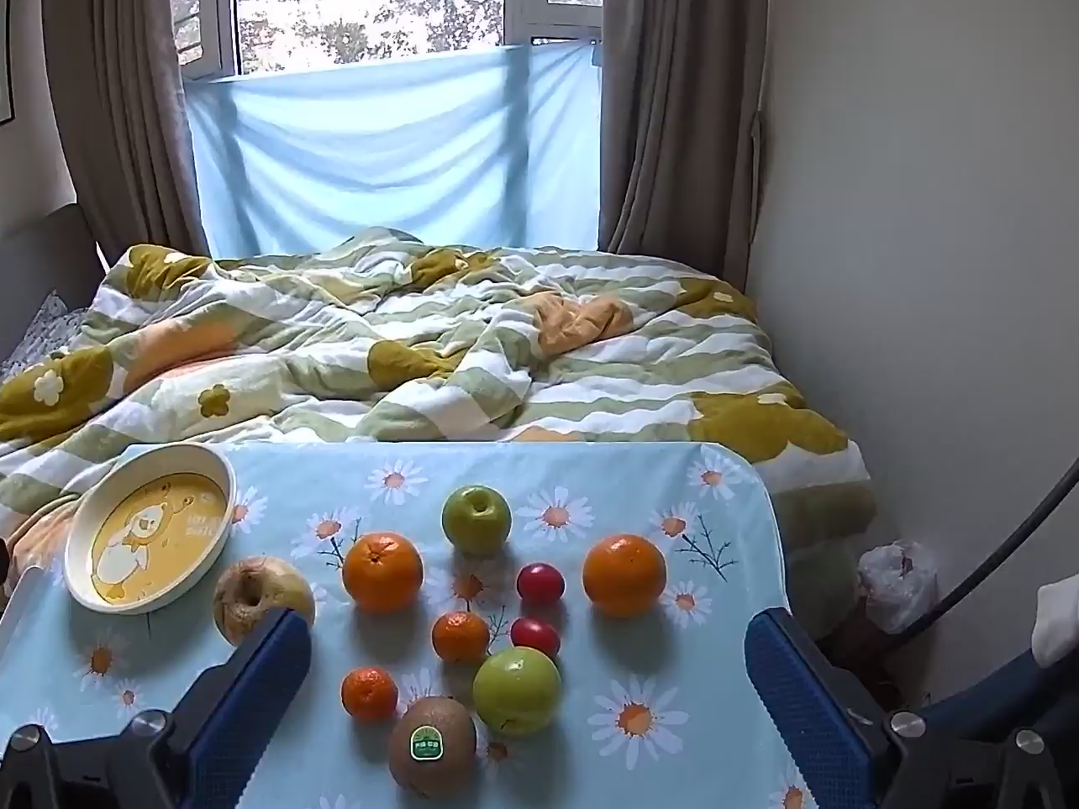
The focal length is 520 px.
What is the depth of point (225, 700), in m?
0.073
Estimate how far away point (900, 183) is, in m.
0.615
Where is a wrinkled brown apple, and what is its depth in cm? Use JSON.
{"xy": [255, 585], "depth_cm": 30.2}
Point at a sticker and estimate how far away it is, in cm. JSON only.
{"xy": [428, 744], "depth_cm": 25.6}
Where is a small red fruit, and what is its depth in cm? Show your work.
Position in the image: (525, 634)
Edge pixels: (511, 627), (560, 644)
Apparent size = √((560 − 511)² + (644 − 627)²) = 52 px
True size ≈ 3.3 cm
Distance = focal length × true size / apparent size = 520 × 3.3 / 52 = 33.0 cm
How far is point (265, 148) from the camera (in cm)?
124.7
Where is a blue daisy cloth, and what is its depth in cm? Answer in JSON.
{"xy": [660, 797], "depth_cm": 26.0}
